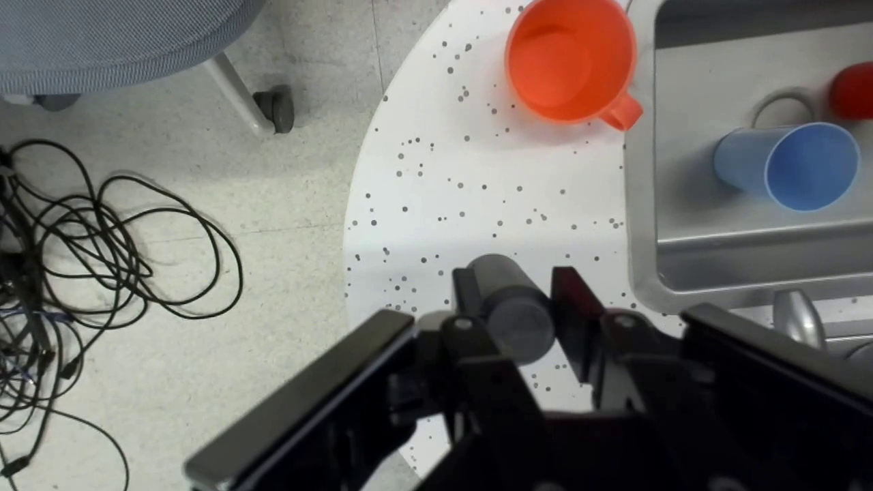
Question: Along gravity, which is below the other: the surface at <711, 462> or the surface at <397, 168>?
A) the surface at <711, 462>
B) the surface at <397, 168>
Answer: B) the surface at <397, 168>

